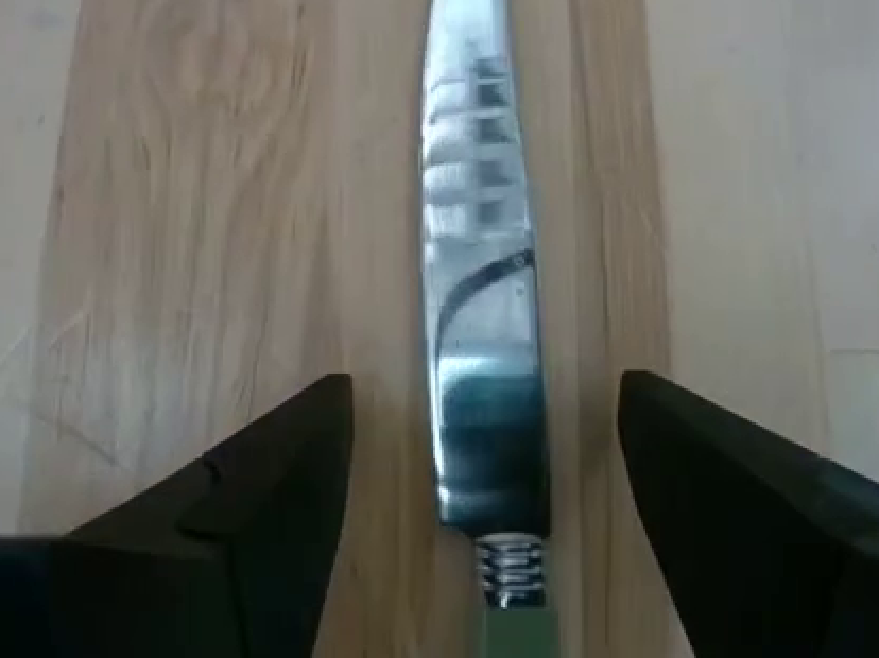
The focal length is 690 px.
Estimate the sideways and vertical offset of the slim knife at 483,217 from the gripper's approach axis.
left 1 mm / up 27 mm
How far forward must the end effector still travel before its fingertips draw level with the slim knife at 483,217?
15 mm
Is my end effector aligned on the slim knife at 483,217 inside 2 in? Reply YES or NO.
YES
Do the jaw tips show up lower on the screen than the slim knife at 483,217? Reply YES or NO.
YES
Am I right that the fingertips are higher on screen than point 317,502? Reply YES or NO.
YES
